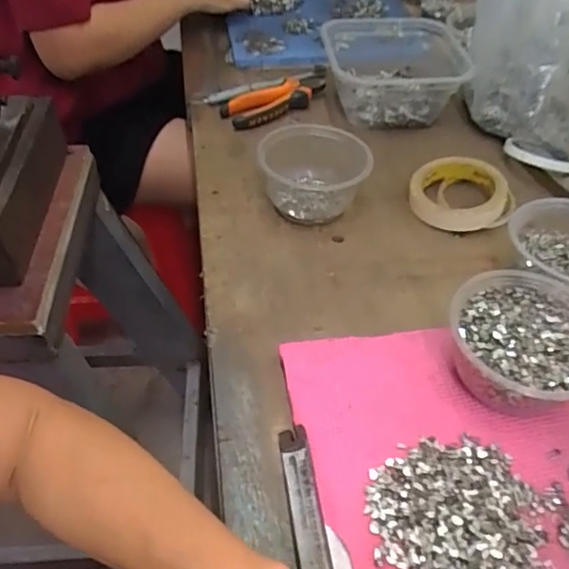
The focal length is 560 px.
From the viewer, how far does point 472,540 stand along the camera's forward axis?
0.353 meters

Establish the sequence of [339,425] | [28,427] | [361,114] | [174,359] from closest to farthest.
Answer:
[28,427], [339,425], [361,114], [174,359]

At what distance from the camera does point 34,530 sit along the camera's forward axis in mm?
871

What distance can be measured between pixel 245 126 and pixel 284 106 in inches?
2.16

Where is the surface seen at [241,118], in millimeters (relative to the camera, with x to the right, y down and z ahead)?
(-54, -206, 691)

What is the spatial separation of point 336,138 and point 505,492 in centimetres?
38.2

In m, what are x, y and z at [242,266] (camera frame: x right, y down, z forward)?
(-0.040, -0.017, 0.533)

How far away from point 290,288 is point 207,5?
574mm

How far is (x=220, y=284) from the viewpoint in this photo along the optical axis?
1.701ft

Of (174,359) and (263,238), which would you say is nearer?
(263,238)

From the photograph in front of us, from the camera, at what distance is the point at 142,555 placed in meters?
0.297

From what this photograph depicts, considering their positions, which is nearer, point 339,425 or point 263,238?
point 339,425

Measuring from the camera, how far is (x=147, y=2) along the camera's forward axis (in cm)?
86.6

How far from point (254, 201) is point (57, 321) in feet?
0.807

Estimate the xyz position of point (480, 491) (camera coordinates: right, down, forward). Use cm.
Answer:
(13.2, 13.9, 37.5)

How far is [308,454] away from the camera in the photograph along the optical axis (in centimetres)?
39.5

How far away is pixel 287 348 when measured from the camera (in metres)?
0.460

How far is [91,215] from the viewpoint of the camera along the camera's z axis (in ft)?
2.397

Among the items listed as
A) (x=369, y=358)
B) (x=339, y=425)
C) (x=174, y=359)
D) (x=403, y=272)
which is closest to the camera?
(x=339, y=425)

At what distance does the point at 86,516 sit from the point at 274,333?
21.7 cm

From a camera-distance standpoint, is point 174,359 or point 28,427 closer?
point 28,427

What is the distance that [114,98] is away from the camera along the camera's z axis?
0.887 m

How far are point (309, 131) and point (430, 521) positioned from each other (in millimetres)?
401
